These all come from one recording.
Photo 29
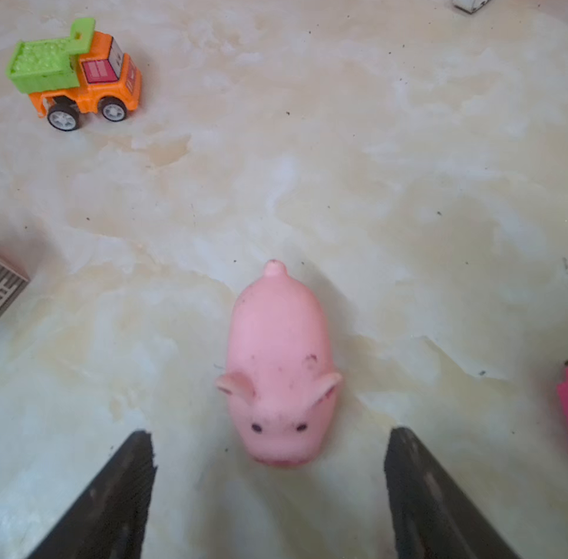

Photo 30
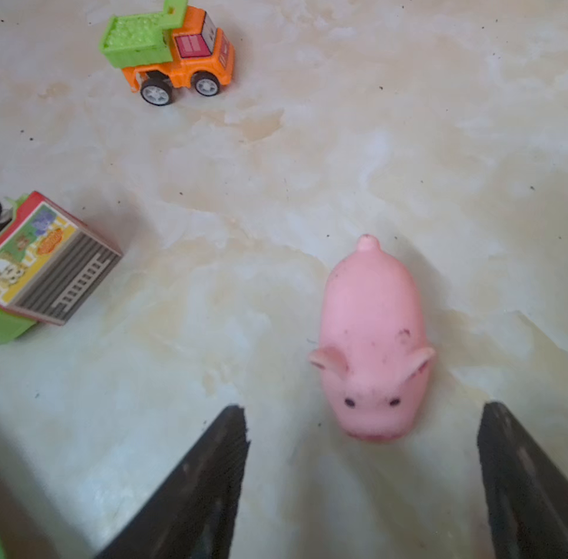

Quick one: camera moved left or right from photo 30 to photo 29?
right
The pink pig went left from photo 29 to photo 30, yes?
no
